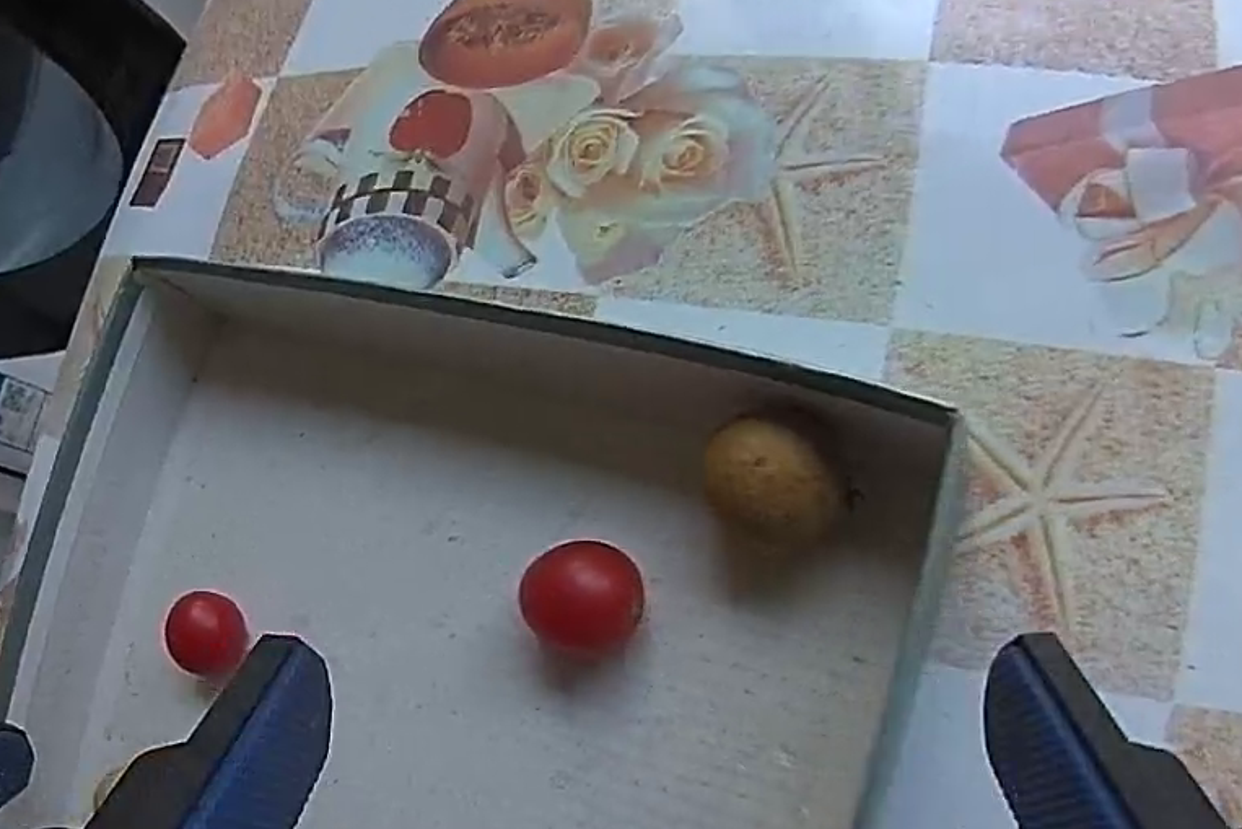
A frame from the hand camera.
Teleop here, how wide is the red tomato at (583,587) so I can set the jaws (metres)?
About 0.02 metres across.
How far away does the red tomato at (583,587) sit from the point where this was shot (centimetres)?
Somewhere near 18 centimetres.
